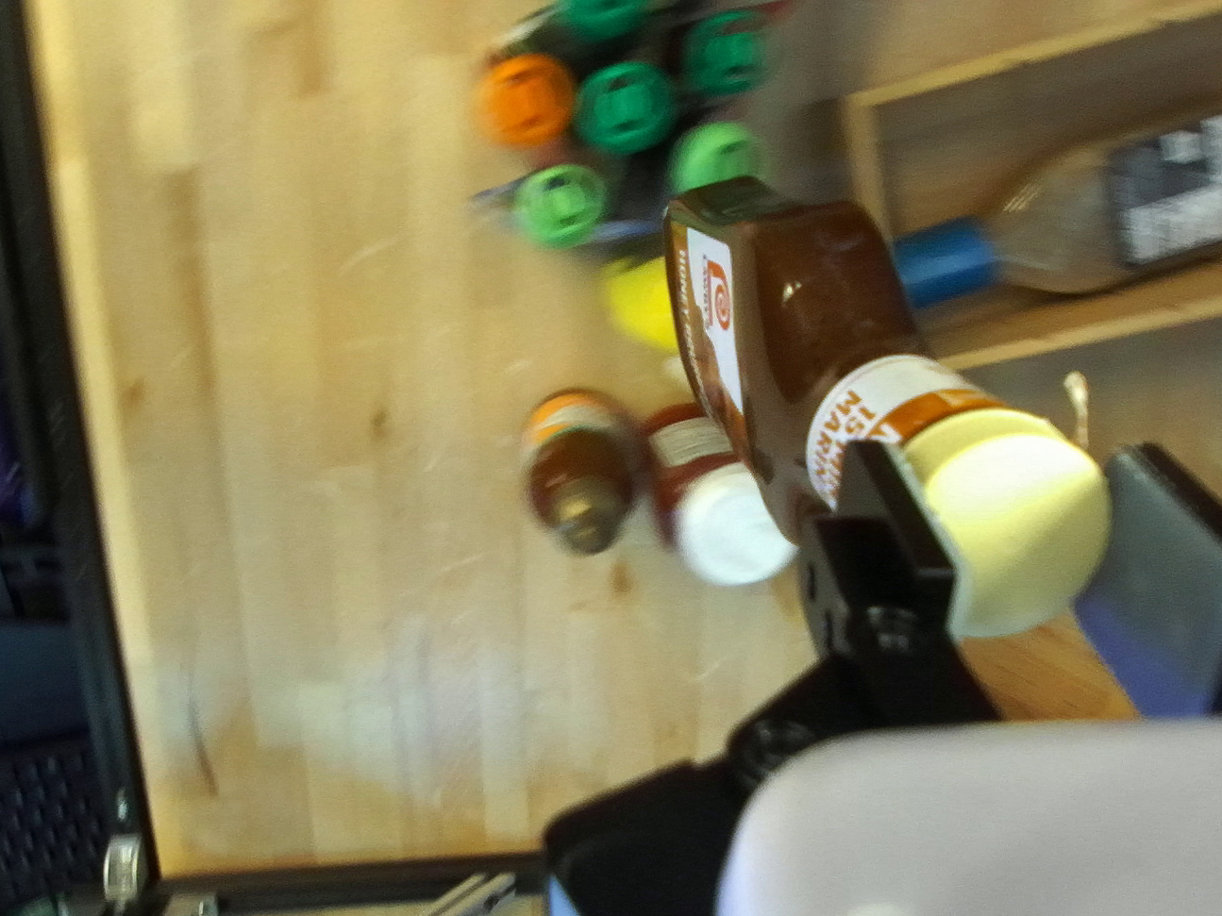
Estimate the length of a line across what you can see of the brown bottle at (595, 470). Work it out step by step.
Physical size: about 5.6 cm
Edge pixels: (525, 476), (640, 467)
Size in pixels = sqrt((640 - 525)^2 + (476 - 467)^2) = 115 px
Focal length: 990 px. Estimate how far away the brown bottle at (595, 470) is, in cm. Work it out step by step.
Distance from the camera = focal length * physical size / size in pixels = 990 * 5.6 / 115 = 48.2 cm
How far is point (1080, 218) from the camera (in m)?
0.51
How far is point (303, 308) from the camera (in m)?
0.55
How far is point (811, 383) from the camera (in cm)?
20.2
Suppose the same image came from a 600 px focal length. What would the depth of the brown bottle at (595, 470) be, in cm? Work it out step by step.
Distance from the camera = focal length * physical size / size in pixels = 600 * 5.6 / 115 = 29.2 cm
